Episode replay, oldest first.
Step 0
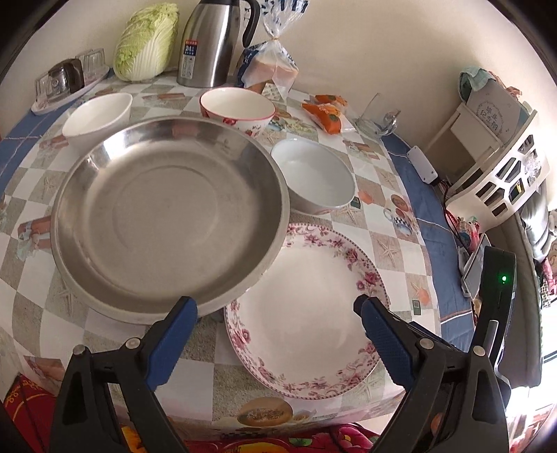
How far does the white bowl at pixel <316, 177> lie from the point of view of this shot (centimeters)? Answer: 28.4 cm.
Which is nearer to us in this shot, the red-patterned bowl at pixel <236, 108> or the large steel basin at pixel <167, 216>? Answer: The large steel basin.
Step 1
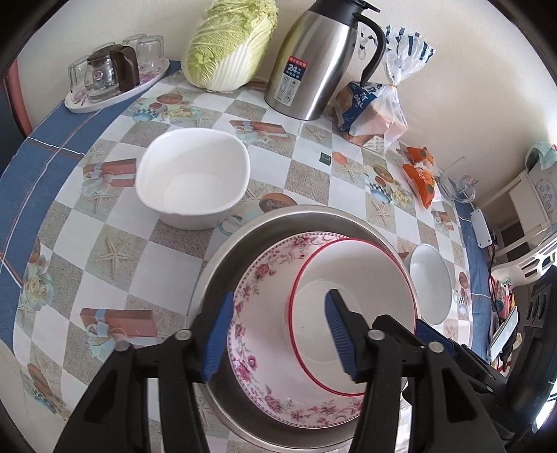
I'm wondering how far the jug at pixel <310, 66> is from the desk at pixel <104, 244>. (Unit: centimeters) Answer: 39.0 cm.
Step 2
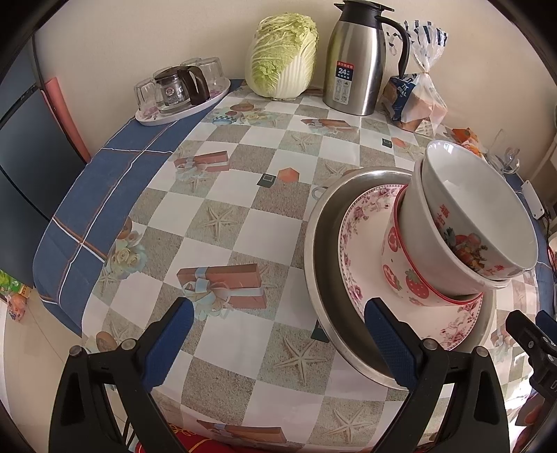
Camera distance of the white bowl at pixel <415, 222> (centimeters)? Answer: 11.5 cm.
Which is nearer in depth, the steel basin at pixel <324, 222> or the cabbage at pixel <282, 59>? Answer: The steel basin.
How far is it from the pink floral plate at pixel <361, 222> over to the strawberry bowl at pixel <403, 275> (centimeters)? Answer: 8.2 cm.
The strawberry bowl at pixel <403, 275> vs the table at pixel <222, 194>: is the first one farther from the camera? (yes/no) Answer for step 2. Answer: No.
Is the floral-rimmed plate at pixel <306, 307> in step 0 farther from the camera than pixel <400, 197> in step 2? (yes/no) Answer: Yes.
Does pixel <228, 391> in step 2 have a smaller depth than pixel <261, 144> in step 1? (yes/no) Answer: Yes.
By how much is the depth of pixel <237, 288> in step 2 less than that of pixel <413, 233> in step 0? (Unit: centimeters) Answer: 13.3 cm.
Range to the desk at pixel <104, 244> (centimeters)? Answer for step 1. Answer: 18.2 cm.
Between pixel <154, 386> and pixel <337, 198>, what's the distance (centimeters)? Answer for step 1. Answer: 33.4 cm.
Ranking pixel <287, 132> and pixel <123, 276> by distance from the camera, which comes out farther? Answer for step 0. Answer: Pixel <287, 132>.
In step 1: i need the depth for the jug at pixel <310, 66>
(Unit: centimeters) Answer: 26.3 cm.
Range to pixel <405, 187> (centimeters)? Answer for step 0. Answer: 41.9 cm.
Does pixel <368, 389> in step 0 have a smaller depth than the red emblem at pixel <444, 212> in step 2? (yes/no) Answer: No.
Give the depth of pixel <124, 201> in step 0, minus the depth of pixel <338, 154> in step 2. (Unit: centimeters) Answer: -14.2 cm.
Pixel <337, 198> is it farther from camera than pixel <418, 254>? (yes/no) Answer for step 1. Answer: Yes.
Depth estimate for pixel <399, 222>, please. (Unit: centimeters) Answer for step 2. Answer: 14.1 cm.
